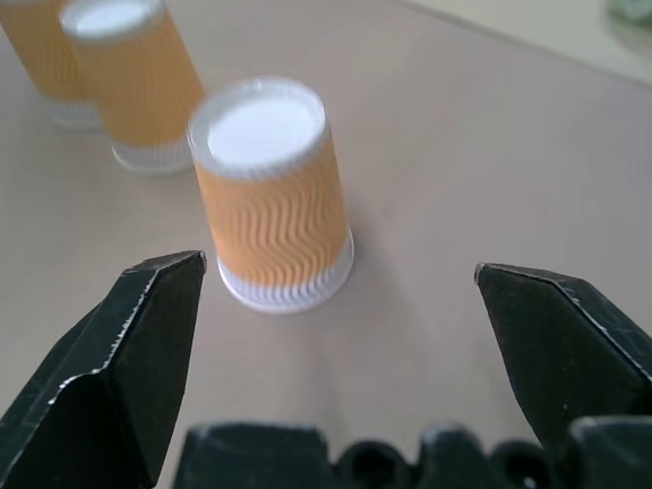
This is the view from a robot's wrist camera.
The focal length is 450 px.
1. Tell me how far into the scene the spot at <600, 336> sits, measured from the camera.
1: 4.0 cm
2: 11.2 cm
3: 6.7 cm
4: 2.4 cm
3
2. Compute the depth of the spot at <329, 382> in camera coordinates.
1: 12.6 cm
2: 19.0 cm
2
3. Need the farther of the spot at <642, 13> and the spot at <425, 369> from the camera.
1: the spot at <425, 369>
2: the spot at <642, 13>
2
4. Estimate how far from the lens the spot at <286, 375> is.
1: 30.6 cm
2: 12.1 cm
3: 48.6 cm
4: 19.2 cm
4
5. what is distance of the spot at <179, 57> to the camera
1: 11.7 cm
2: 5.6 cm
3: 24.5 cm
3
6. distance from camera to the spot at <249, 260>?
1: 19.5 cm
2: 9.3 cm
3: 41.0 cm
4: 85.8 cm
1
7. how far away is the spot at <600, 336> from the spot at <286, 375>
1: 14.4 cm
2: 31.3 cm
1
